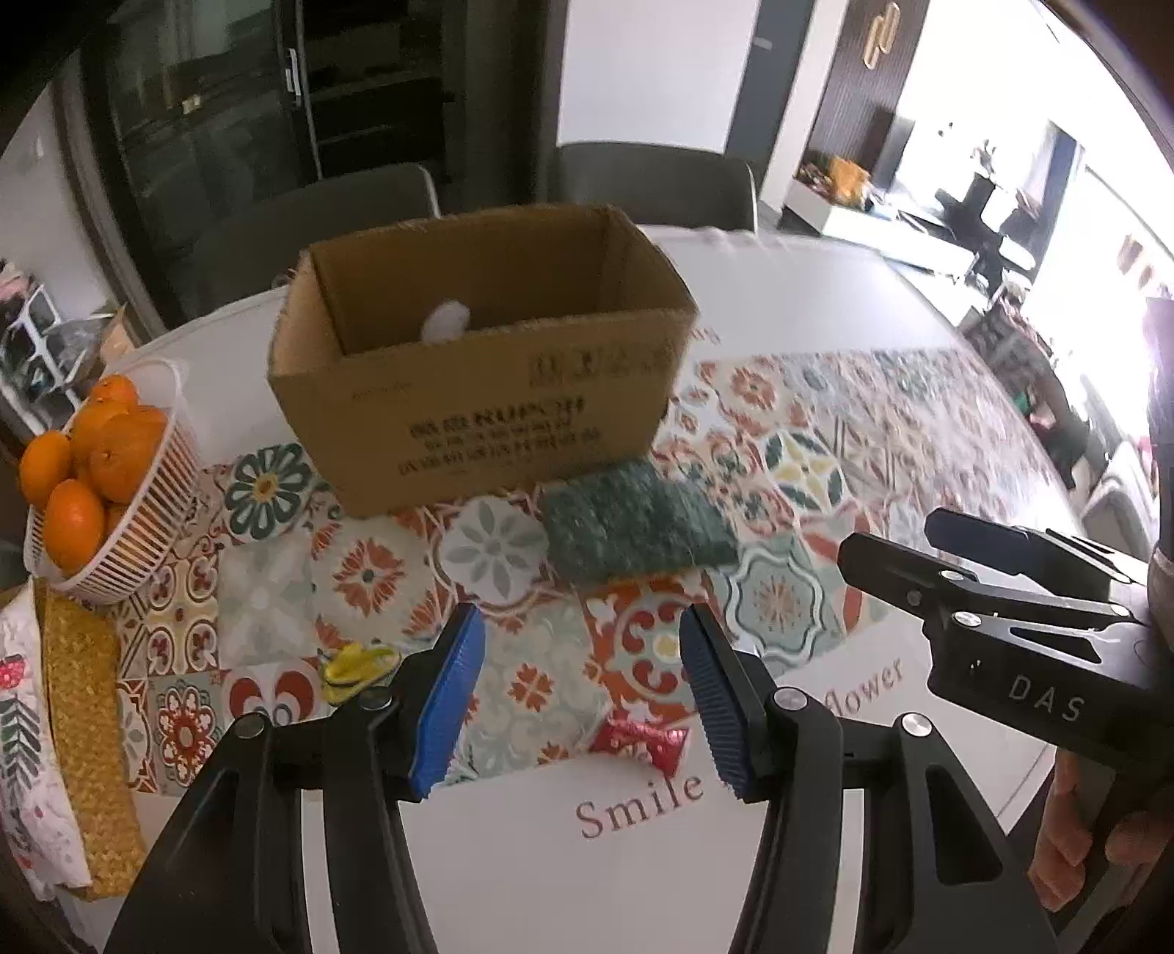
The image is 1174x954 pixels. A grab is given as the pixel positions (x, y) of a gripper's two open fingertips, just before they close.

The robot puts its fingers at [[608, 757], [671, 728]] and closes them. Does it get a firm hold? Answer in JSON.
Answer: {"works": false, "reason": "too_narrow"}

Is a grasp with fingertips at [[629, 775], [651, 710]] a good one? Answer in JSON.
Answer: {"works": true}

